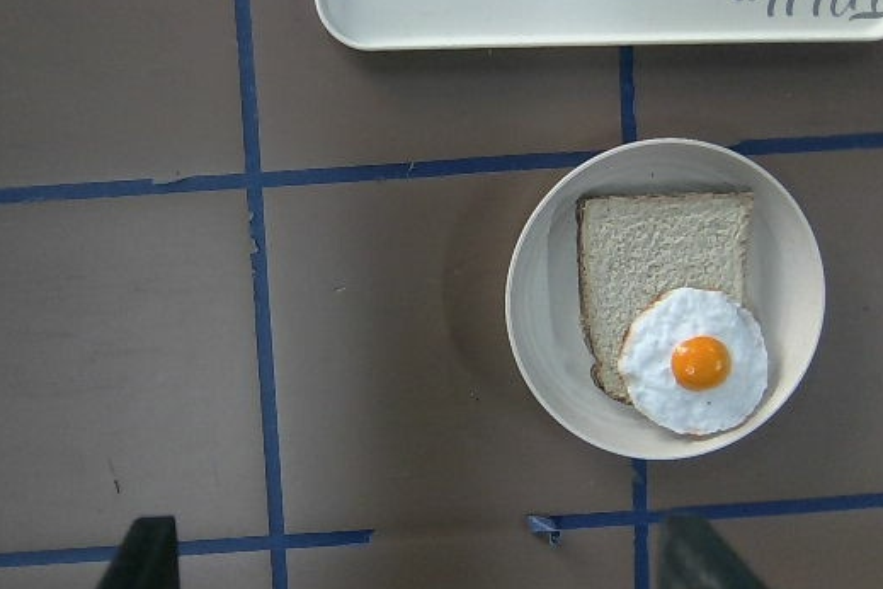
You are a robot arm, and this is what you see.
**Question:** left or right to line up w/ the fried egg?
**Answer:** right

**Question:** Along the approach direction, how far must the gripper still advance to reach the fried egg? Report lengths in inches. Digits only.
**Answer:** 12.6

